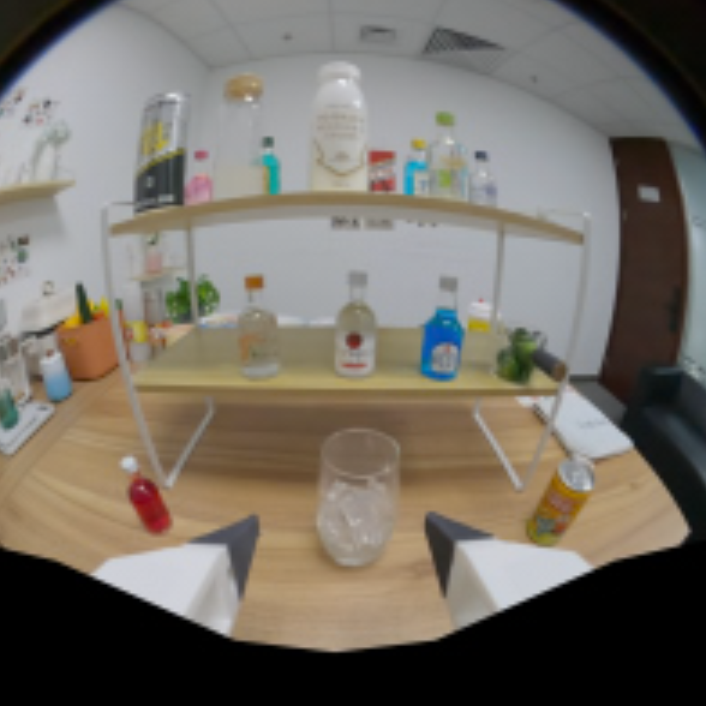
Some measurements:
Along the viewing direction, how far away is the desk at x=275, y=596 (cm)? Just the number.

22.0

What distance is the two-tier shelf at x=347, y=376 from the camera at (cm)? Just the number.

30.0

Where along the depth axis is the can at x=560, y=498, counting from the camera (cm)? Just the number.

24.0

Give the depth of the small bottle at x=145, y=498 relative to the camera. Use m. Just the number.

0.247

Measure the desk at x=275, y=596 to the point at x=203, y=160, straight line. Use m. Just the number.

0.507

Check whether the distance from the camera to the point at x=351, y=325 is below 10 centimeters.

no

